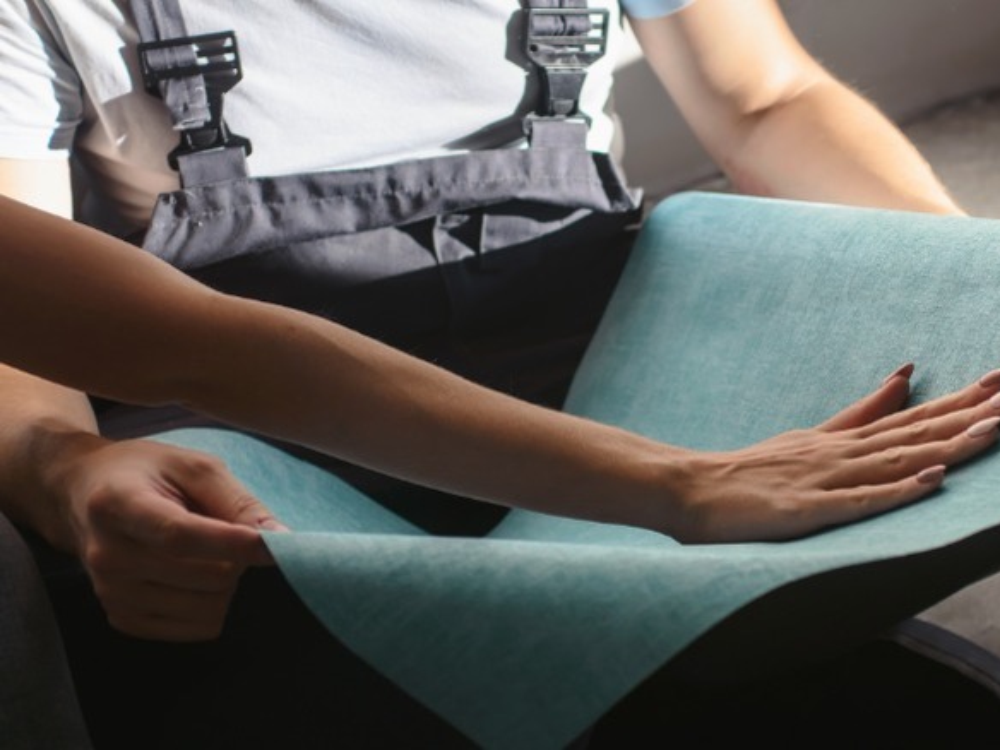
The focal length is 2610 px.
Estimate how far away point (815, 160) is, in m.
1.655
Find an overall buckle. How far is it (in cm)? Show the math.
Location: (214, 77)
Edge pixels: (184, 36), (214, 148)
Apparent size = √((214 − 184)² + (148 − 36)²) = 116 px
Actual size ≈ 6.5 cm
Distance from the camera = focal length × actual size / apparent size = 2610 × 6.5 / 116 = 146.2 cm
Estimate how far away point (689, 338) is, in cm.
155.7
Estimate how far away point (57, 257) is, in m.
1.213
